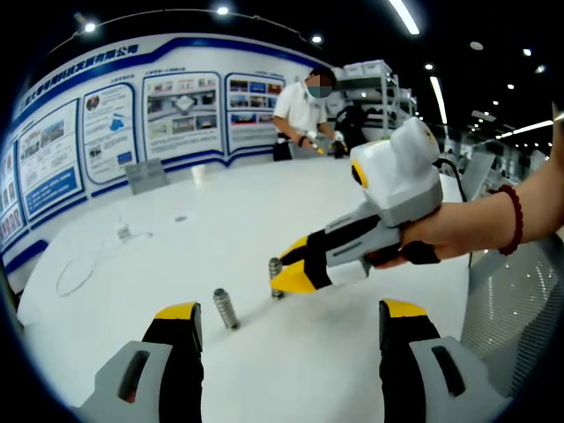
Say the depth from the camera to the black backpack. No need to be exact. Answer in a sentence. The black backpack appears at a camera distance of 82 in.
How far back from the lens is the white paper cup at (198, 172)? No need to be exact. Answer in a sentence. The white paper cup at (198, 172) appears at a camera distance of 32 in.
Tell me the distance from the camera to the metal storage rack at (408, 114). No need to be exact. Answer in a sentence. From the viewpoint of this photo, the metal storage rack at (408, 114) is 103 in away.
